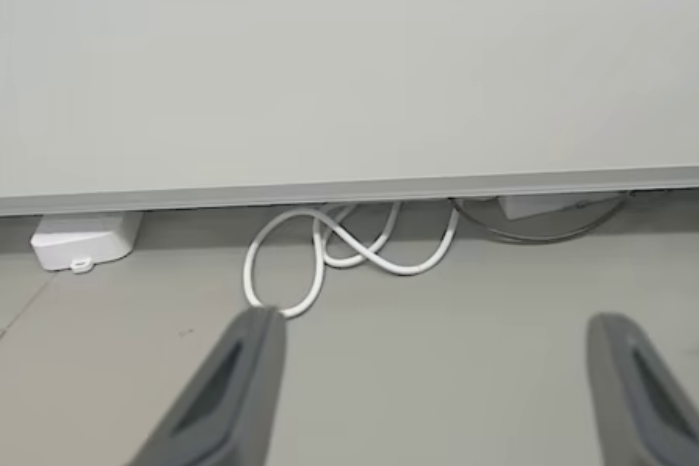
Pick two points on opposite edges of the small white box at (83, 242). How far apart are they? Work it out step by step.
Physical size ≈ 10.0 cm
Opposite edges: (32, 245), (135, 240)
Apparent size = sqrt((135 - 32)^2 + (245 - 240)^2) = 103 px
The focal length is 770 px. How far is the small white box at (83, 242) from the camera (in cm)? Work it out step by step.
Depth = focal length * physical size / apparent size = 770 * 10.0 / 103 = 74.8 cm
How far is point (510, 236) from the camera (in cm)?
70.0
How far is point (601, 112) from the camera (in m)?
0.596
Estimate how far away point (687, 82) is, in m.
0.572
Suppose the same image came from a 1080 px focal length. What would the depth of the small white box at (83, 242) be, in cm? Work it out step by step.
Depth = focal length * physical size / apparent size = 1080 * 10.0 / 103 = 104.9 cm
